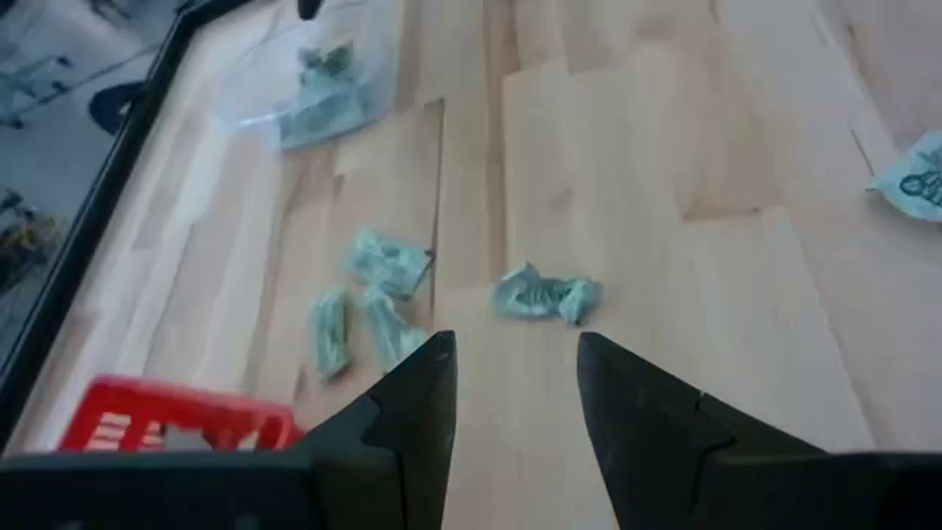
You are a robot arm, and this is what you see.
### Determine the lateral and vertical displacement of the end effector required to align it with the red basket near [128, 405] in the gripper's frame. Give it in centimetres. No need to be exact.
left 20, down 10

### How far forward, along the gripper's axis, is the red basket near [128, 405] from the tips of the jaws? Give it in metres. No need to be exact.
0.12

